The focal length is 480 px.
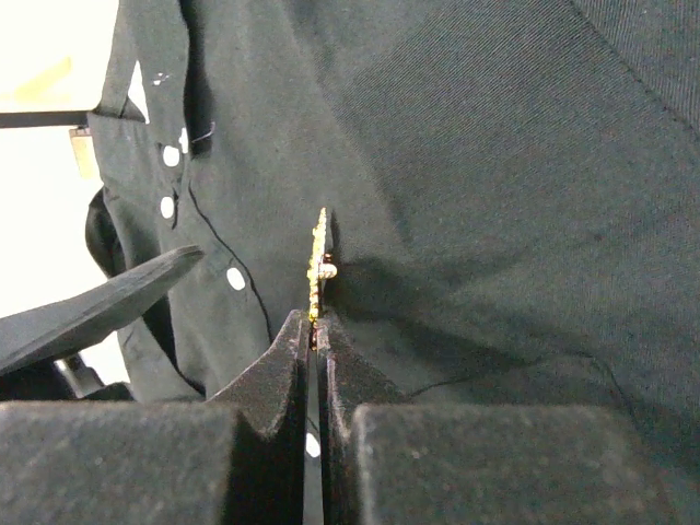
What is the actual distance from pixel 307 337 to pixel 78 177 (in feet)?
1.264

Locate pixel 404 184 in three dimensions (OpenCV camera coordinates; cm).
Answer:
(1.4, -2.0, 12.5)

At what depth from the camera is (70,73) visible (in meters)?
0.342

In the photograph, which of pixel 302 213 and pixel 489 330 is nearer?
pixel 489 330

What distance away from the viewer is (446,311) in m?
0.133

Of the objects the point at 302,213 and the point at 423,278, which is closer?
the point at 423,278

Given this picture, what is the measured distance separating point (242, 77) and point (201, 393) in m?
0.191

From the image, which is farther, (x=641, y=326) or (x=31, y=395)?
(x=31, y=395)

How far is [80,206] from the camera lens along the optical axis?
439 mm

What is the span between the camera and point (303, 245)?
0.172m

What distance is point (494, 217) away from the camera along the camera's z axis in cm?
11.1

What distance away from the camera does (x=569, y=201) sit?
0.100 m

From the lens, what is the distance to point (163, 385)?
302 mm

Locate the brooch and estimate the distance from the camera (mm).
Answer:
[319, 257], 152 mm

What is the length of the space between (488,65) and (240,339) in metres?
0.190

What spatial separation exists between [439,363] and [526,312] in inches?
1.41

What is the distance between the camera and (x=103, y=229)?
30.6 cm

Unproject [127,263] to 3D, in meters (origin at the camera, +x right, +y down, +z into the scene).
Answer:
(-0.145, 0.000, 0.300)
